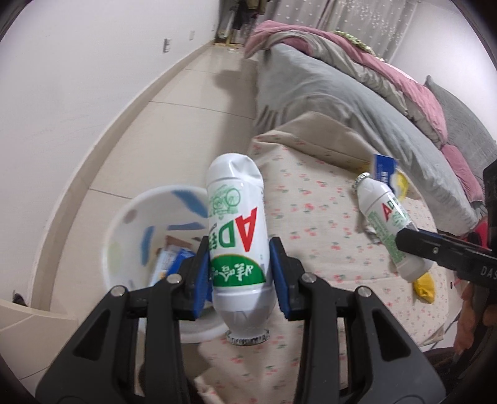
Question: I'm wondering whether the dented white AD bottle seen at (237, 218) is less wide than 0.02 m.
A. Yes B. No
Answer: B.

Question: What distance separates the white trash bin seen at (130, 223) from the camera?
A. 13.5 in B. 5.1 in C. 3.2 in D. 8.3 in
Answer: D.

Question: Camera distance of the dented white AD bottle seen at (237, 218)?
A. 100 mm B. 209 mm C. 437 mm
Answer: A.

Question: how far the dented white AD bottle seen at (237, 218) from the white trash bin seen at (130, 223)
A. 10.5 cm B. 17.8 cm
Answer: B.

